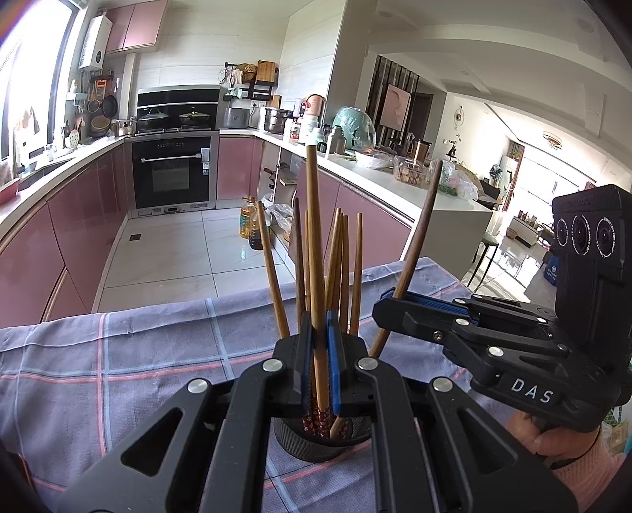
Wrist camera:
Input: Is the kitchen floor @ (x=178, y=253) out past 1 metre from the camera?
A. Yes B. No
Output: A.
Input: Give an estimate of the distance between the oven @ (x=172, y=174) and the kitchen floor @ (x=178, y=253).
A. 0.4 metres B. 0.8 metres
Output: B.
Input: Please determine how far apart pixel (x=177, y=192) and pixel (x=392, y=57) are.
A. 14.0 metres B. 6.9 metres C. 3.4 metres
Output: C.
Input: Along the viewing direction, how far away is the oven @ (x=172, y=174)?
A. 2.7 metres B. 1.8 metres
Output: B.
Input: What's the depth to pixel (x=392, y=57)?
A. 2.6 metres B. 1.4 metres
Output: A.
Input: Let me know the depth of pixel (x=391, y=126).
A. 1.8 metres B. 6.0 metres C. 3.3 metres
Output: C.
